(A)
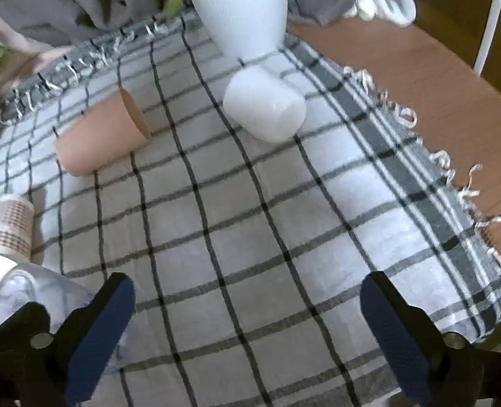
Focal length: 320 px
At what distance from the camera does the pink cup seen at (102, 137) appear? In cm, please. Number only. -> 31.8
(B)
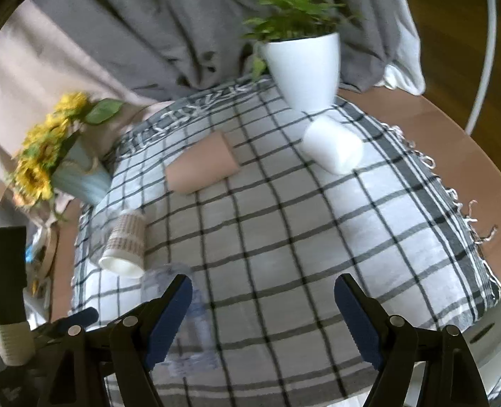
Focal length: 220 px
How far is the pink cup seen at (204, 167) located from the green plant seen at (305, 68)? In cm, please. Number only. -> 23.1
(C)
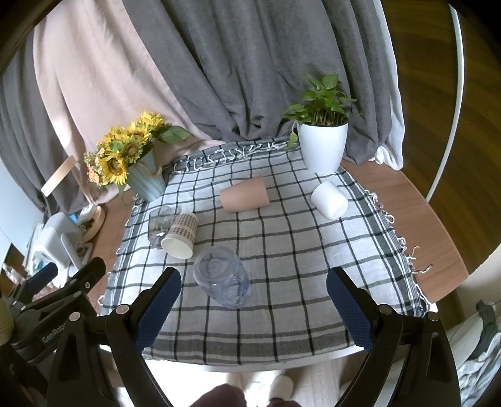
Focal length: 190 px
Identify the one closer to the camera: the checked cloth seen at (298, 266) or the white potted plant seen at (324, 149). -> checked cloth
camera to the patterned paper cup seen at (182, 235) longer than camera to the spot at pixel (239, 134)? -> No
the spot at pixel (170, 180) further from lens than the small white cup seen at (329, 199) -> Yes
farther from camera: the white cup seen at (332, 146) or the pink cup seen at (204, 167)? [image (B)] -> pink cup
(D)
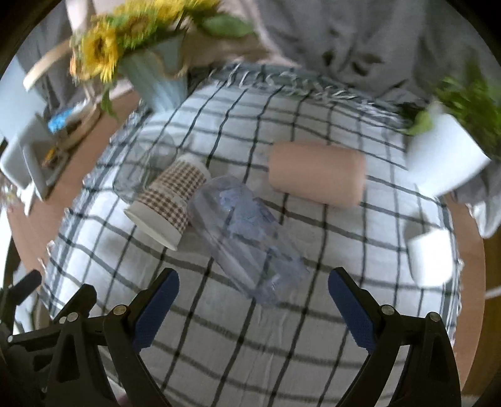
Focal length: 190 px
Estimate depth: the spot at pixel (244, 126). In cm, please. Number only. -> 30.1
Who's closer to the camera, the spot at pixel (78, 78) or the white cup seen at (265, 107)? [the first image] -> white cup seen at (265, 107)
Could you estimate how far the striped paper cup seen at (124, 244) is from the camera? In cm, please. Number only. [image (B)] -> 26.6
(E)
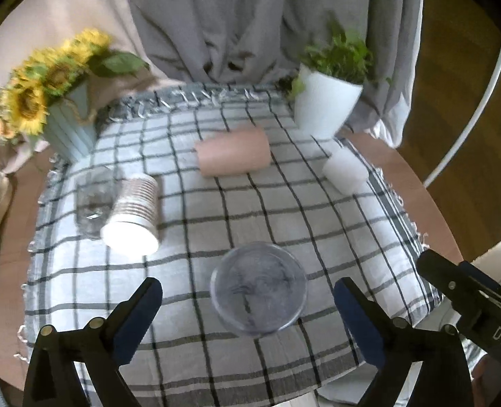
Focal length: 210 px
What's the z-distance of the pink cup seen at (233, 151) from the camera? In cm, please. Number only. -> 30.4
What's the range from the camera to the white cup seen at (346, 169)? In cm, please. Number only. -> 31.6
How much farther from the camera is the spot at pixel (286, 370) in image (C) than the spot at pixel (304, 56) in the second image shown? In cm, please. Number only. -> 47.8
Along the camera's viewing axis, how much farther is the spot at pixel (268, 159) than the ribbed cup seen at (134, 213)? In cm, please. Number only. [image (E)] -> 10.9
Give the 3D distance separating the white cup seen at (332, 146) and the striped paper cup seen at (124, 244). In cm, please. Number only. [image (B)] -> 30.7
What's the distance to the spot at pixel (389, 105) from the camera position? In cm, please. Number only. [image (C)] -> 37.1
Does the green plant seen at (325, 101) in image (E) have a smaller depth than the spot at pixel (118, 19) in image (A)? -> Yes
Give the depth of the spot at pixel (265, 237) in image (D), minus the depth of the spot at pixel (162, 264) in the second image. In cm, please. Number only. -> -12.8
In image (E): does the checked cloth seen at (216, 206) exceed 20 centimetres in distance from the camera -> Yes
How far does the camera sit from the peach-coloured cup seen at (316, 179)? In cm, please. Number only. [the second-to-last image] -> 19.6
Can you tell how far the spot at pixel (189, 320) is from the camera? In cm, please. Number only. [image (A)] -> 25.2
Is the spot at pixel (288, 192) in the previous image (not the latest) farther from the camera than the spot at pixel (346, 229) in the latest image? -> No
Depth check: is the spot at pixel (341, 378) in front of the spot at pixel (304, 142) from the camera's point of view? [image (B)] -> Yes
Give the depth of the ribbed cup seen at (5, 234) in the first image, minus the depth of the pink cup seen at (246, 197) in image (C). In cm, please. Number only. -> -16.9
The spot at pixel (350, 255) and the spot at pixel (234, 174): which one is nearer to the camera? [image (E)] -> spot at pixel (350, 255)
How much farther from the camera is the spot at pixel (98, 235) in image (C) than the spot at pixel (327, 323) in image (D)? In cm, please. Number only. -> 36.9
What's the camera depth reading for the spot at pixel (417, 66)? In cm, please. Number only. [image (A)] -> 36.3
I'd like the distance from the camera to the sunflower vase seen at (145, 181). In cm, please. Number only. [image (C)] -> 53.0
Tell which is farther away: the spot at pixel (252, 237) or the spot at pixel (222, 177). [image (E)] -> spot at pixel (222, 177)
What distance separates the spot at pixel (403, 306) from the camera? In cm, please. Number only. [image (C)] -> 24.1
